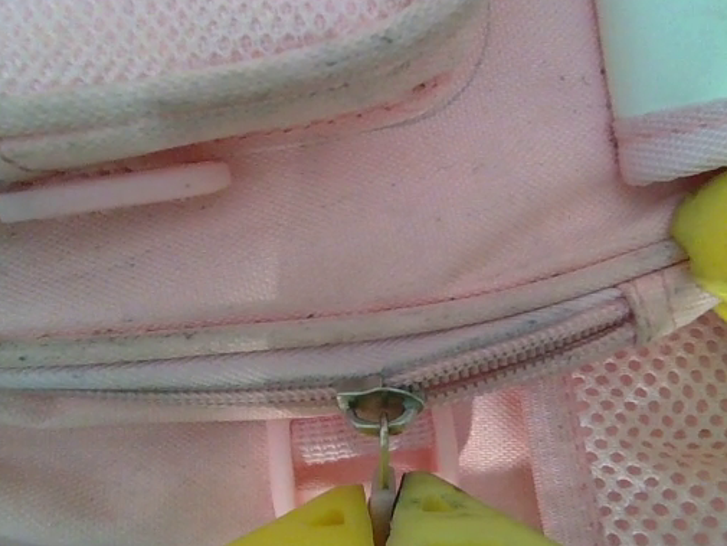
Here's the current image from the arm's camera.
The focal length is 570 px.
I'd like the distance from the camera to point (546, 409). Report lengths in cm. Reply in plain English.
In camera coordinates, point (546, 409) has a depth of 11 cm.
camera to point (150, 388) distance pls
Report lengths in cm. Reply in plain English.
The picture puts point (150, 388) at a depth of 10 cm.
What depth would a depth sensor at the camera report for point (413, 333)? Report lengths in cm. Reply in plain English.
Along the camera's viewing axis, point (413, 333) is 10 cm out.
